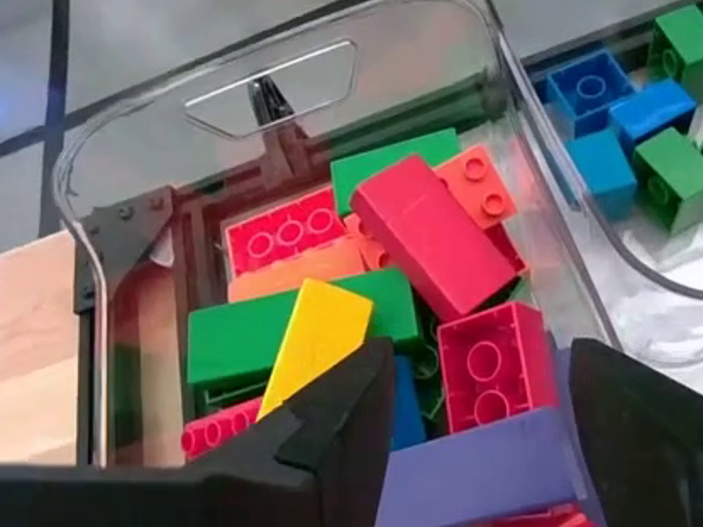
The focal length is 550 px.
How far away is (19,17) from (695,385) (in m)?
2.74

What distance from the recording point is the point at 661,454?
0.07 metres

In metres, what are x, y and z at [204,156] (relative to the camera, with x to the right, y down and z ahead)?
(-0.082, -0.061, 0.324)

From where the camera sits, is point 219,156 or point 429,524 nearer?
point 429,524

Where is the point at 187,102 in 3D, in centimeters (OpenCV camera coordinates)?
(-6.6, -6.5, 23.3)

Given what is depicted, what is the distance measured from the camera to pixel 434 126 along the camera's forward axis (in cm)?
29.0

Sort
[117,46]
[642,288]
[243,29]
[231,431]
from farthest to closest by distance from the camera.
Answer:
[117,46], [243,29], [642,288], [231,431]

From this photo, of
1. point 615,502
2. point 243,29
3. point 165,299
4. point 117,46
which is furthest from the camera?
point 117,46

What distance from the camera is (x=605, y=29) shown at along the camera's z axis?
27.7cm

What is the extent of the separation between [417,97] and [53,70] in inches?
85.50

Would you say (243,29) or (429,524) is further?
(243,29)

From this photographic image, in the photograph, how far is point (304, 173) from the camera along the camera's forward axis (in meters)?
0.30

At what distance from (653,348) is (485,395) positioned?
0.323ft

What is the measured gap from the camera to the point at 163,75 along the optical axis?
1872 millimetres

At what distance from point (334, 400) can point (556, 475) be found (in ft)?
0.29

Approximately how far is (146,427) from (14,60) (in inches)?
93.48

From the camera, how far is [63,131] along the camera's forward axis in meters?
1.91

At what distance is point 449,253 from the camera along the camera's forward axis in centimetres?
19.7

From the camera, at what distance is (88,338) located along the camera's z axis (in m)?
0.31

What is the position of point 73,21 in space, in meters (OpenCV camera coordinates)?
(-1.028, -0.904, 2.184)

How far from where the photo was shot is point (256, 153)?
1.018 ft
